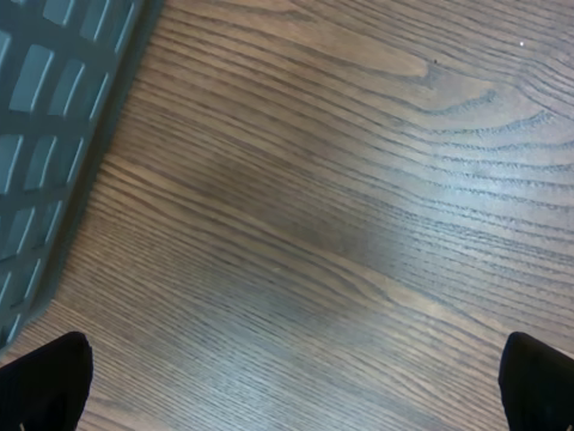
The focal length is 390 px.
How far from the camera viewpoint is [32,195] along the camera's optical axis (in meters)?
0.195

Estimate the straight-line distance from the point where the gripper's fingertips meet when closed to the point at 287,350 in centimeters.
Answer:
16.5

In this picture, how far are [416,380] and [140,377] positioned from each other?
186 mm

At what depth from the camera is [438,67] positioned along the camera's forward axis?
0.218 metres

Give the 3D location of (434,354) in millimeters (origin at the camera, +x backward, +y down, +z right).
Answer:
(-238, 86, 91)

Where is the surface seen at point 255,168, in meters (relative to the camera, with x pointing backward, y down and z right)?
(-0.240, -0.029, -0.019)

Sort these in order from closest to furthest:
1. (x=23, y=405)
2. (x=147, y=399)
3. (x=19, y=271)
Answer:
(x=23, y=405) < (x=19, y=271) < (x=147, y=399)

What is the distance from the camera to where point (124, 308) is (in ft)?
0.866

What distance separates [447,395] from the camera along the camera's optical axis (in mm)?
240

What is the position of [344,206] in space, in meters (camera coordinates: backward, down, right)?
(-0.235, -0.005, 0.035)

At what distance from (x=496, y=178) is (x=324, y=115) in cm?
10.6

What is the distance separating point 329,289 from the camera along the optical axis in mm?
242

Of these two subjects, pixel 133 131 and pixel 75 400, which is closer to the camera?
pixel 75 400

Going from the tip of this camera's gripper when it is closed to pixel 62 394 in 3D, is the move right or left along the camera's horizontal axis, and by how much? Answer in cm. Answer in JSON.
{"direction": "left", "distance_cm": 5.0}

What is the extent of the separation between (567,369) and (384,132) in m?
0.176

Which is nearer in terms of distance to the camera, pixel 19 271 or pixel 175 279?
pixel 19 271

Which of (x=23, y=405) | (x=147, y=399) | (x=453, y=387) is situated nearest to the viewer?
(x=23, y=405)

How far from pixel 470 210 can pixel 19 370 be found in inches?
8.70

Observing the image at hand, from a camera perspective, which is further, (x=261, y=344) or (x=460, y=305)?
(x=261, y=344)

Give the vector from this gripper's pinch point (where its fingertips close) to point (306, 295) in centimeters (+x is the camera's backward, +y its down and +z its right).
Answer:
(-14.9, 1.6, 1.3)

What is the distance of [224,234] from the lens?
24.7 cm

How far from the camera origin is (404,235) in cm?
23.2

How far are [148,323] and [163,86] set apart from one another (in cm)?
15.6

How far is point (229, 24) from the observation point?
0.232m

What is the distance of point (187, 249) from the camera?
0.252m

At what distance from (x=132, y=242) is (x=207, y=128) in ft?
0.297

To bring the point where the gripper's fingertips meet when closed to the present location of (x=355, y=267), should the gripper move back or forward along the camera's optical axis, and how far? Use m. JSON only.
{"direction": "forward", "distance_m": 0.143}
